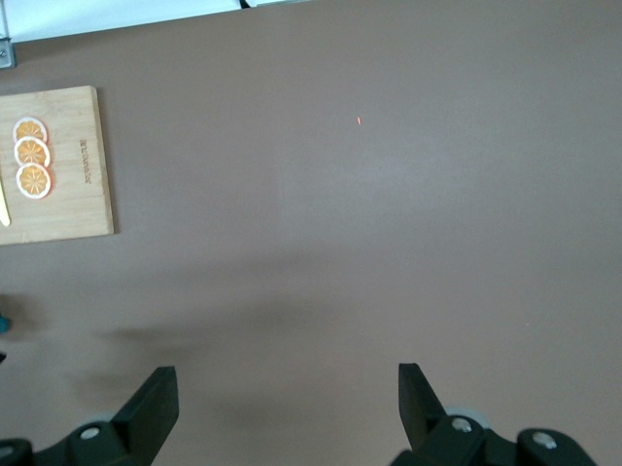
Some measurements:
How far away does the spot at pixel <40, 63> sit from the point where this was shot? I need it in cm. No need to be exact.

60 cm

What is the depth value of the spot at pixel <533, 231>? I need it in cm. No need to be exact.

57 cm

Give an estimate of the distance between the spot at pixel <342, 97> and the spot at pixel <278, 211>. I need it in cm. No need to be exact.

20 cm

What's the range from the camera to the spot at pixel <278, 211>? I need it in cm. No need to be exact.

60 cm

the depth at the spot at pixel <342, 97>? I need it in cm. No need to be exact.

58 cm

Check whether the distance from the camera to the spot at pixel <296, 213> is below 30 cm. (Y/N)

N

How far is the spot at pixel <558, 193> from me, looking through this camera? I need it in cm. No need to be exact.

57 cm

Looking at this photo, what's the depth of the spot at pixel <278, 67>? I need it in cm. No need to be exact.

58 cm

